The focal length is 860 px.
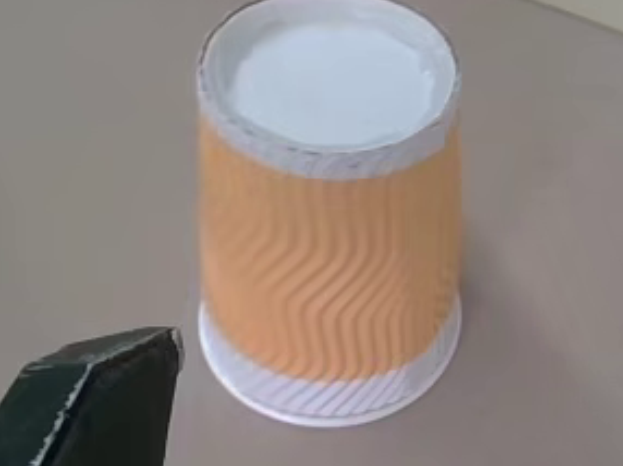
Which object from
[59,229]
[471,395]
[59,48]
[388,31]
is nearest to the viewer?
[388,31]

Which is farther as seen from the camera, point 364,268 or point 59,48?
point 59,48

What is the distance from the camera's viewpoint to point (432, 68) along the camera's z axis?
178 millimetres

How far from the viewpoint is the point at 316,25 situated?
18.8 cm

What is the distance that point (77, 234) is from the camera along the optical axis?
0.838 feet

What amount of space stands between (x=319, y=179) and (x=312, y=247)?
0.018 m

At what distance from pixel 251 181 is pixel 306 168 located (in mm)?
14

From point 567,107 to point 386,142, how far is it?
0.487 feet

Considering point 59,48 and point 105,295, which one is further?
point 59,48

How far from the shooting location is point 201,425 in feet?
0.698

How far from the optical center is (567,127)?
11.33 inches

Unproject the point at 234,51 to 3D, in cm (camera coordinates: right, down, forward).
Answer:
(-1.6, -3.7, 18.3)

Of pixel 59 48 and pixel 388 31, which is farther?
pixel 59 48

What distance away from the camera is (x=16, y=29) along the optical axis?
1.047ft

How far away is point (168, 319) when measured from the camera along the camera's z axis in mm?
235

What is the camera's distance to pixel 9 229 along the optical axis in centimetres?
25.7

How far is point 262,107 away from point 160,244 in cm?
9.2

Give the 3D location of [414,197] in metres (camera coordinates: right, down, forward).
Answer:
(0.022, -0.007, 0.179)

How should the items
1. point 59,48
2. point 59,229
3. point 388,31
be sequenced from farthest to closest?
point 59,48
point 59,229
point 388,31

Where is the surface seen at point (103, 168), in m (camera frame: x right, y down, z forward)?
(-0.064, -0.019, 0.273)

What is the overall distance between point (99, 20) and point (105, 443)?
27.1 centimetres

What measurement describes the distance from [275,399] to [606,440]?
0.085 m

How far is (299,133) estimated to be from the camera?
0.166 metres
